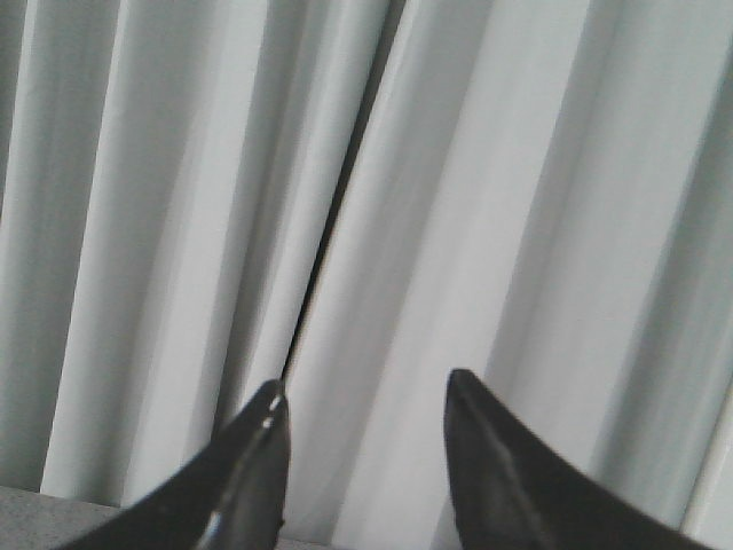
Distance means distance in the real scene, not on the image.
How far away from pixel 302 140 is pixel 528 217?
261 millimetres

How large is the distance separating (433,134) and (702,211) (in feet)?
1.04

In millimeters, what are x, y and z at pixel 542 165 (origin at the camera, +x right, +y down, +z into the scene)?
(192, -103, 608)

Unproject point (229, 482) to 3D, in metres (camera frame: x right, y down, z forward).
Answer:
(-0.018, 0.029, 0.075)

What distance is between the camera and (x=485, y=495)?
0.08 m

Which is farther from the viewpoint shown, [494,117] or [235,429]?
[494,117]

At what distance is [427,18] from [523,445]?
0.58 meters

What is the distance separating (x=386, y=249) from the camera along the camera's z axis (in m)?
0.66

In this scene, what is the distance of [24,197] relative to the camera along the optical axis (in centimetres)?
61.8

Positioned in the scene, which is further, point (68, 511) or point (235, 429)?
point (68, 511)

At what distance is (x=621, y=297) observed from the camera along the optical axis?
0.66 metres

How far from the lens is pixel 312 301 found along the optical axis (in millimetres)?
647

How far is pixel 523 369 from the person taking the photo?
69.8 centimetres

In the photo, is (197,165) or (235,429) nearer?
(235,429)

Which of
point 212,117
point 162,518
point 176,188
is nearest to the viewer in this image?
point 162,518

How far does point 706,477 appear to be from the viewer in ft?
2.24

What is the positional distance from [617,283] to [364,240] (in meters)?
0.30

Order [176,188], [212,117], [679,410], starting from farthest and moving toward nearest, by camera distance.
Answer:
[679,410], [176,188], [212,117]

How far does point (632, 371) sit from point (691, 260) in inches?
5.73

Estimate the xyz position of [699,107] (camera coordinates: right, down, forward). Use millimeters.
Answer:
(359, -165, 608)

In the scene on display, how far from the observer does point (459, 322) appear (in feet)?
2.16

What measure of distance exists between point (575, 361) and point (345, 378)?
277 millimetres

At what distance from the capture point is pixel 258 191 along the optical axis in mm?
623
